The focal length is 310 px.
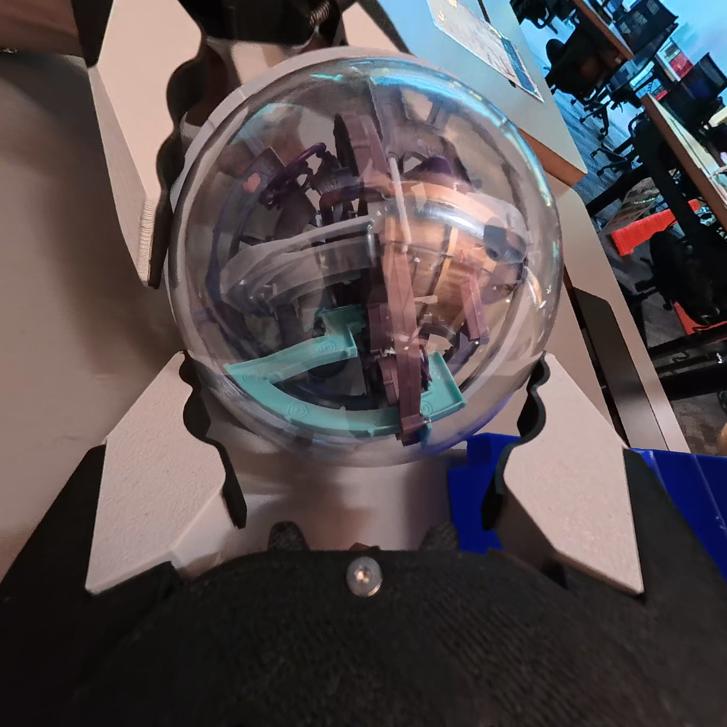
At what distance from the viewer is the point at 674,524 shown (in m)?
0.06

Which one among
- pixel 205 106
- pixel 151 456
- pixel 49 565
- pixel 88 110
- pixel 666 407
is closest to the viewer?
pixel 49 565

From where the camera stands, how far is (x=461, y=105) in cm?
9.7

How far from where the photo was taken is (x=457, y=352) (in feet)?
0.32

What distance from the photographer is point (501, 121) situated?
10.0cm

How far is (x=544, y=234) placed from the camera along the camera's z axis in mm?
101

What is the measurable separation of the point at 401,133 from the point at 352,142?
0.61 inches

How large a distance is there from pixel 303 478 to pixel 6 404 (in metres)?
0.14

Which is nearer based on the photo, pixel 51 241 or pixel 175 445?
pixel 175 445

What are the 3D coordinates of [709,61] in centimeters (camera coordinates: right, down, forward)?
(311.4, -272.2, 274.9)

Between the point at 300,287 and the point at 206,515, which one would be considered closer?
the point at 206,515

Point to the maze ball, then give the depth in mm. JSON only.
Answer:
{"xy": [365, 251], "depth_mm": 90}

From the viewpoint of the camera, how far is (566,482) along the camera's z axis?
69mm

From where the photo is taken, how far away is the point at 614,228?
7.219 ft

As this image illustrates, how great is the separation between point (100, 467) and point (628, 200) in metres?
2.79

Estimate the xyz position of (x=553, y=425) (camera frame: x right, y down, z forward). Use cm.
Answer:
(5.2, 1.7, 8.4)

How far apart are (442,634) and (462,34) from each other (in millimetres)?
829

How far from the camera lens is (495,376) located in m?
0.10
